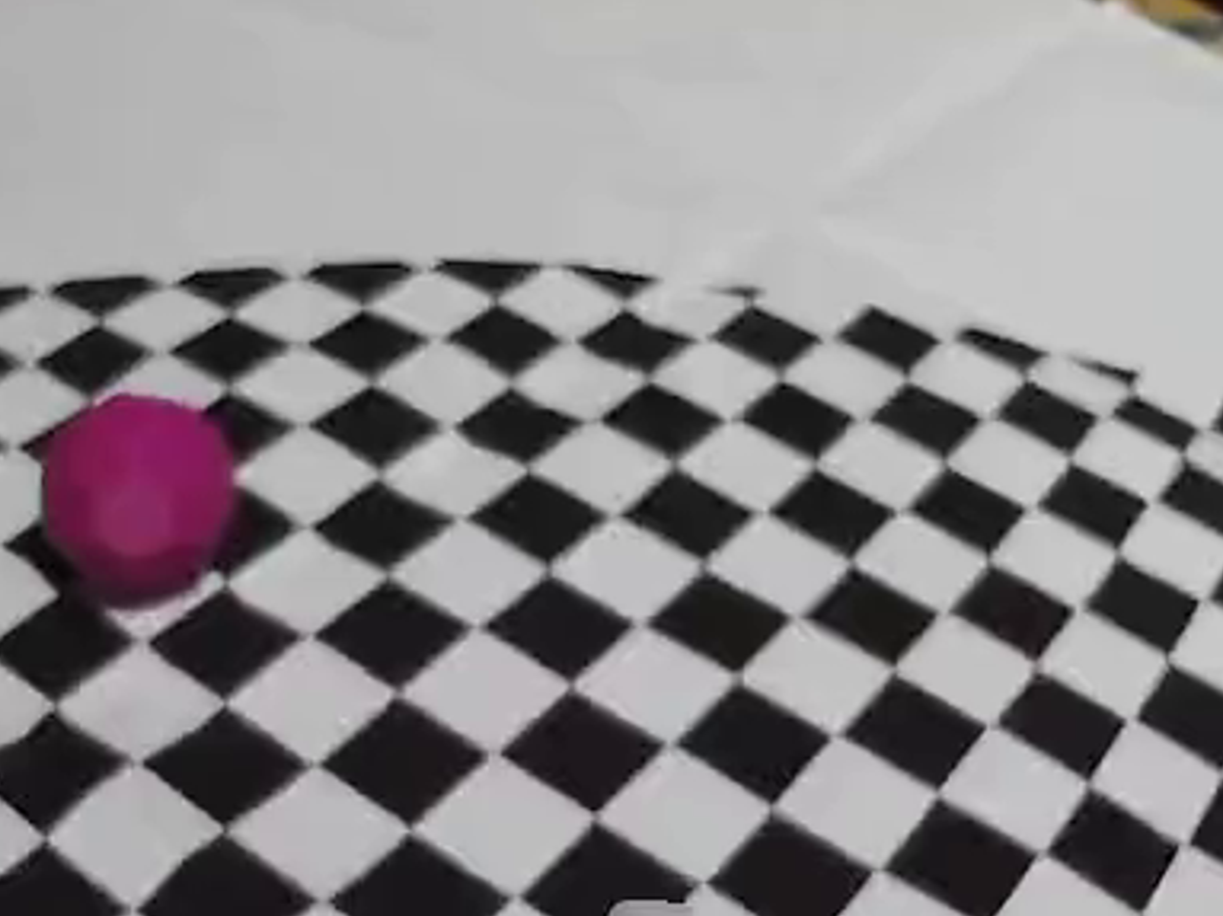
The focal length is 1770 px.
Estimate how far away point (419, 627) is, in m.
0.300
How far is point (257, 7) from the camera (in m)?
0.485
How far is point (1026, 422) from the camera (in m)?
0.351
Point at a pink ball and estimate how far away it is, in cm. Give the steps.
Pixel: (138, 477)
Edge pixels: (138, 397), (138, 598)
Apparent size = 598 - 397 = 201 px
True size ≈ 3.4 cm
Distance from the camera = focal length * true size / apparent size = 1770 * 3.4 / 201 = 29.9 cm
